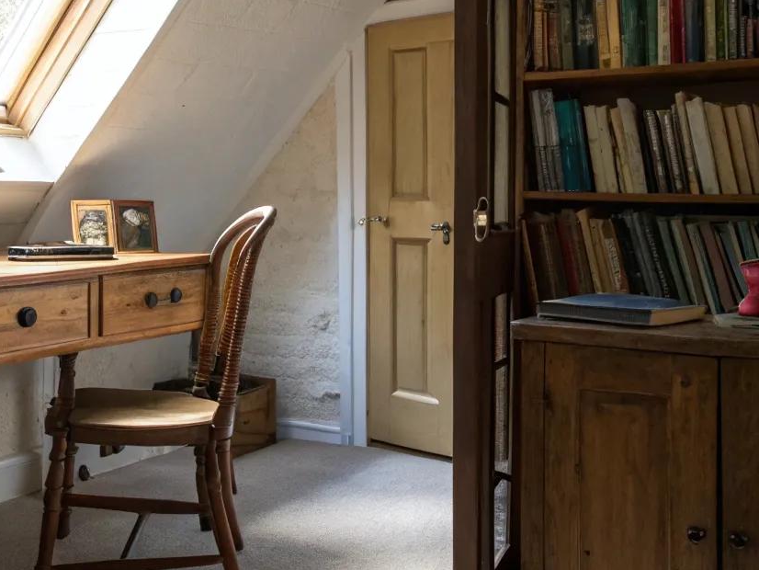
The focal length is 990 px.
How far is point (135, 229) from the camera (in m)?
3.193
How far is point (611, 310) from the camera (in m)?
1.898
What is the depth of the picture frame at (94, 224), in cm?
311.5
